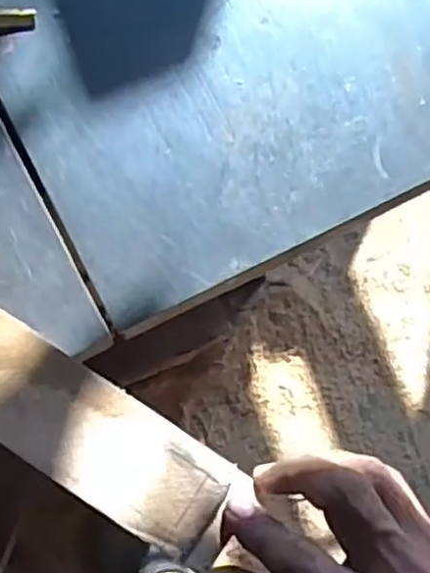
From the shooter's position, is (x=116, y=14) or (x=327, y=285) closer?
(x=116, y=14)

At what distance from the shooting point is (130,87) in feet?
1.325

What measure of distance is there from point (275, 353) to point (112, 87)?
904 millimetres

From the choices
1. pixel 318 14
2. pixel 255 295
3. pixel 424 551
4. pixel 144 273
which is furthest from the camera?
pixel 255 295

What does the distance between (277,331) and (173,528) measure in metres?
0.956

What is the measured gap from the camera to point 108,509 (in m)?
0.320

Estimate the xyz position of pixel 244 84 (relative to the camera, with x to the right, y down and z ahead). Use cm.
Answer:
(1.6, -11.0, 40.8)

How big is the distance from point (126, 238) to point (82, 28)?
0.122 meters

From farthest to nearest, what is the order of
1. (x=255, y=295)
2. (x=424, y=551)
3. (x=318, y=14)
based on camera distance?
(x=255, y=295) > (x=318, y=14) > (x=424, y=551)

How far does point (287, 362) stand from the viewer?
126.0 cm

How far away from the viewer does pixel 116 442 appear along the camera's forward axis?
328 mm

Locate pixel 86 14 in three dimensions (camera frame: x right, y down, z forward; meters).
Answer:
(-0.071, -0.150, 0.411)

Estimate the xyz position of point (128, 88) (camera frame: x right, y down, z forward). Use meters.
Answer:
(-0.048, -0.107, 0.403)

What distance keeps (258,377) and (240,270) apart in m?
0.887

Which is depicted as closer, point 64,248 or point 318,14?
point 64,248

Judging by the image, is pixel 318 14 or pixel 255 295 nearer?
pixel 318 14

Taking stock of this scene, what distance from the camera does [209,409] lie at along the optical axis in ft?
4.020

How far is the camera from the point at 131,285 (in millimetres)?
377

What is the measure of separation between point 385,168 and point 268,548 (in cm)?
21.3

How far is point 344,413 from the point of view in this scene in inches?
49.07

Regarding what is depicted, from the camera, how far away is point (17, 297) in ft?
1.232

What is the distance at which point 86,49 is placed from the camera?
1.331 feet

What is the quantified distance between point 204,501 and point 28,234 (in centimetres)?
16.8
